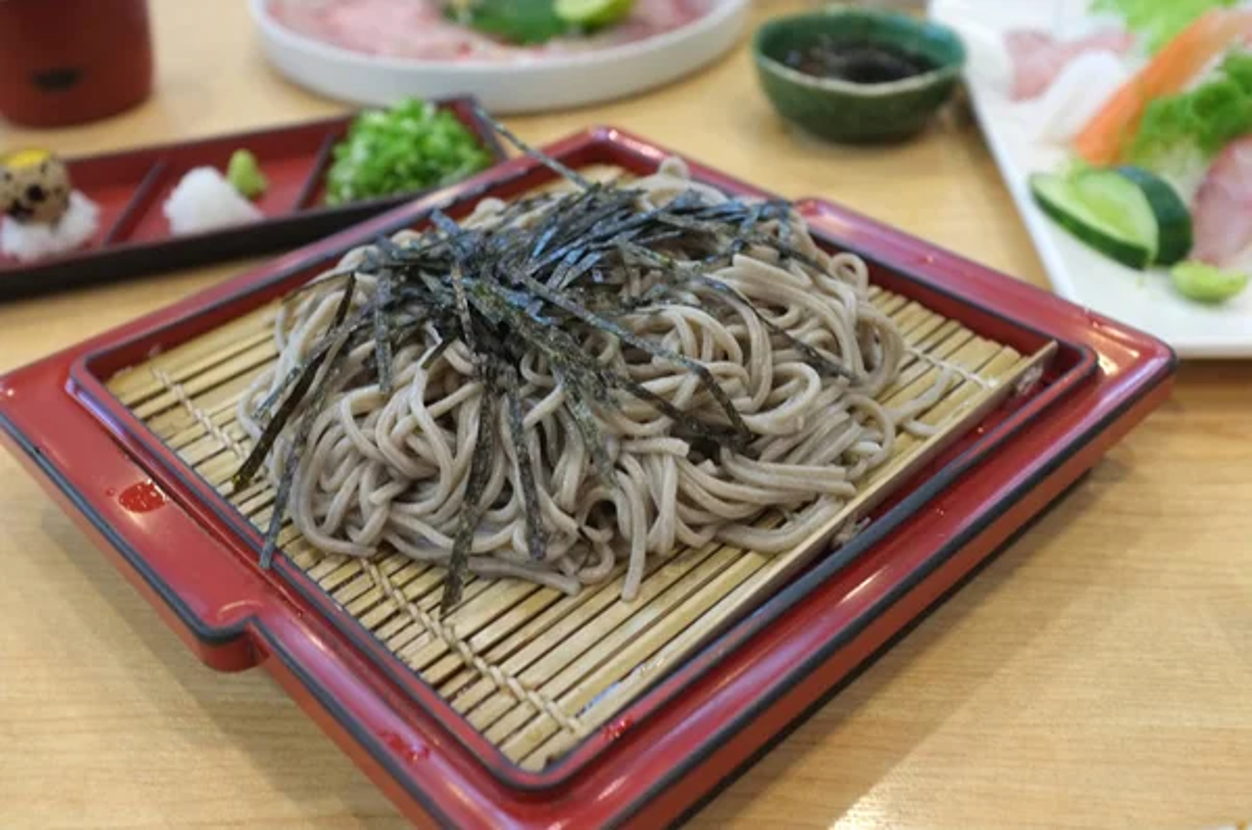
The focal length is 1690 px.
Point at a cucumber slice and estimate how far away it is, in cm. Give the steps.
Pixel: (1100, 213)
Opposite edges: (1031, 176), (1154, 245)
Size in the image = √((1154 - 1031)² + (245 - 176)²) = 141 px
Real size ≈ 4.3 cm
Distance from the camera = focal length · real size / size in the image = 1690 · 4.3 / 141 = 51.5 cm
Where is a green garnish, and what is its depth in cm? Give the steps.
Pixel: (401, 153)
Opposite edges: (326, 176), (474, 136)
Size in the image = √((474 - 326)² + (176 - 136)²) = 153 px
Real size ≈ 5.1 cm
Distance from the camera = focal length · real size / size in the image = 1690 · 5.1 / 153 = 56.3 cm
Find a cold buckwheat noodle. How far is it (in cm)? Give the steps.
Pixel: (654, 466)
Opposite edges: (272, 472), (942, 378)
Size in the image = √((942 - 272)² + (472 - 378)²) = 677 px
Real size ≈ 16.0 cm
Distance from the camera = focal length · real size / size in the image = 1690 · 16.0 / 677 = 39.9 cm
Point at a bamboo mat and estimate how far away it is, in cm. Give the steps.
Pixel: (518, 622)
Opposite edges: (126, 405), (1036, 372)
Size in the image = √((1036 - 126)² + (405 - 372)²) = 911 px
Real size ≈ 20.6 cm
Distance from the camera = focal length · real size / size in the image = 1690 · 20.6 / 911 = 38.2 cm
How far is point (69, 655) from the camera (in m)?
0.41
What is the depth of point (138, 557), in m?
0.39
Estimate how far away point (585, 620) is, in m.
0.38
